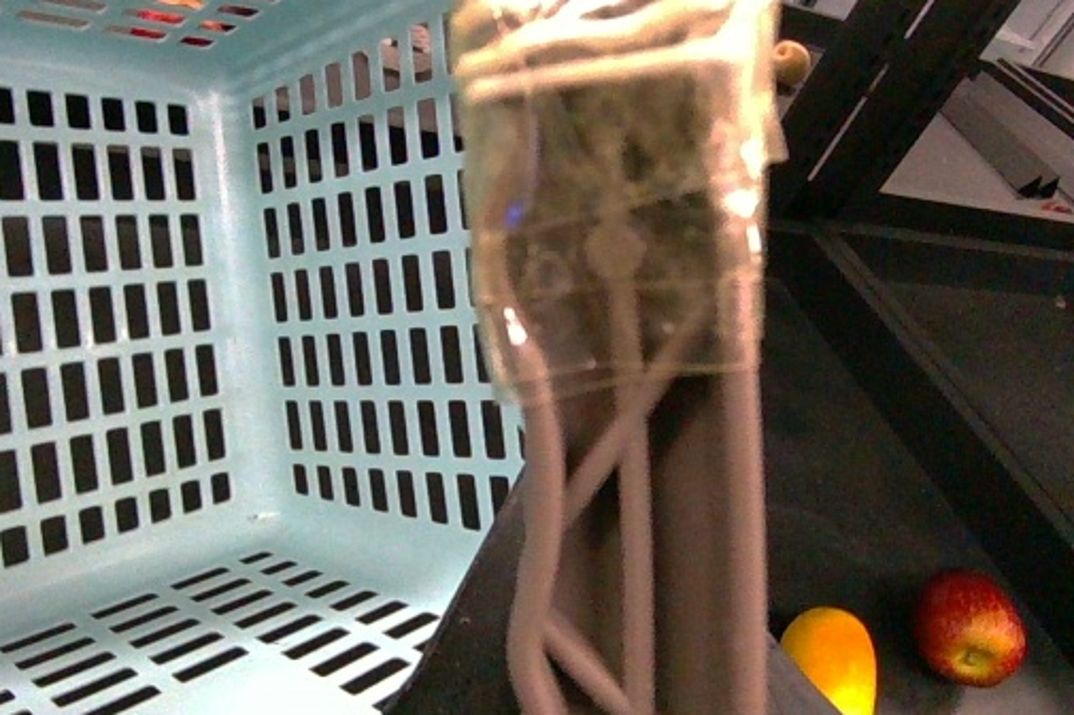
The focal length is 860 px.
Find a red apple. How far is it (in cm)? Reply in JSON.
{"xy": [966, 628], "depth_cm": 63.7}
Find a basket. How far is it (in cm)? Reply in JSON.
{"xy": [166, 447], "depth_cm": 32.9}
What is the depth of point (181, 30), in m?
0.307
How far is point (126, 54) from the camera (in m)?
0.320
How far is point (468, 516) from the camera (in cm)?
30.0
